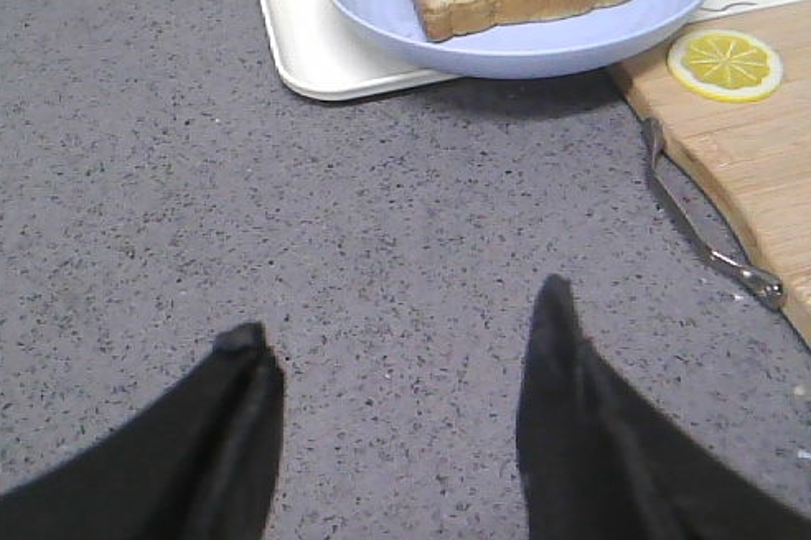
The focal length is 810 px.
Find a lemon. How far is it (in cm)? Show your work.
Position in the image: (727, 65)
Opposite edges: (668, 65), (782, 65)
Apparent span = 782 - 668 = 114 px
Real span: about 5.9 cm
Depth = focal length * real span / apparent span = 810 * 5.9 / 114 = 41.9 cm
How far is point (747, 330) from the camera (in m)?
0.337
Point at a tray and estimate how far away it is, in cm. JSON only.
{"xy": [323, 60], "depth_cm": 46.9}
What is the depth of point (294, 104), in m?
0.447
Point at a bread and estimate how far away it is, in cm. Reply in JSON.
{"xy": [459, 2], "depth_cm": 43.9}
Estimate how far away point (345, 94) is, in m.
0.436
